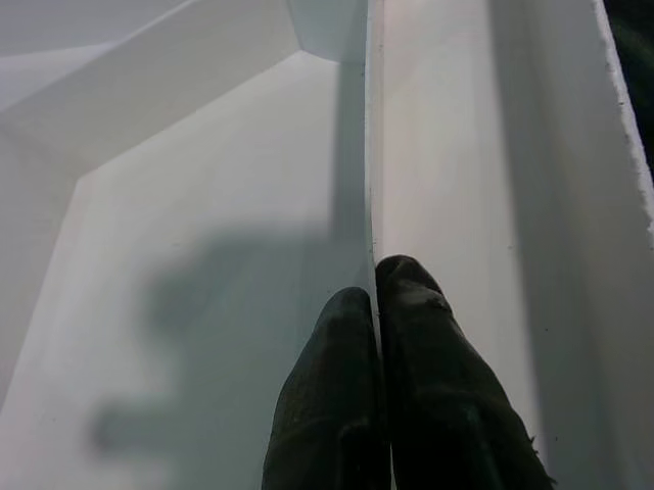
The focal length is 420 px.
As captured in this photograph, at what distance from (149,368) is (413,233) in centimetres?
10.8

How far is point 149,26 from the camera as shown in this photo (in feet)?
0.552

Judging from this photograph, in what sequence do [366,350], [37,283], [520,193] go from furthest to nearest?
[37,283], [520,193], [366,350]

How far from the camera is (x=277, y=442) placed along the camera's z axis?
0.062 metres

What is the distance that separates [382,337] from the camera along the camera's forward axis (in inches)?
2.96

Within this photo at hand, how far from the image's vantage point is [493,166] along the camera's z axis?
13.1 cm

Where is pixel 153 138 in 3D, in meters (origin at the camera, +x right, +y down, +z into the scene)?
(-0.076, -0.045, 0.177)

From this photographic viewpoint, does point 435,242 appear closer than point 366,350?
No

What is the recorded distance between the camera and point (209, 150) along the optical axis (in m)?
0.171

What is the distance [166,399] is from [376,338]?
0.108 metres

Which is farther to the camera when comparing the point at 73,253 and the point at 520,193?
the point at 73,253

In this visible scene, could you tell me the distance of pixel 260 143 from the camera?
0.167 m

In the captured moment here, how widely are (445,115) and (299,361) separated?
4.23 inches

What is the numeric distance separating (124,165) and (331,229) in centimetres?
9.9

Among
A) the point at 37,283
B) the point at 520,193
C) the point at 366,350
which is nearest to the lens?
the point at 366,350

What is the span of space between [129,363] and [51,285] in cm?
5.0

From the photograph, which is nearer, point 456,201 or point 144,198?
point 456,201

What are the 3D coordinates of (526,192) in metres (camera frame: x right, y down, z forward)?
(0.059, -0.015, 0.126)

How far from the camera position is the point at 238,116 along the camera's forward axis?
0.552ft

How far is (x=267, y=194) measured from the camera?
161mm

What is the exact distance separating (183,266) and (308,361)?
10.6 centimetres

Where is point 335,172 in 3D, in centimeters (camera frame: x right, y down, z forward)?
(0.1, -2.7, 15.8)

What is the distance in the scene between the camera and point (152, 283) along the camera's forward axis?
162mm
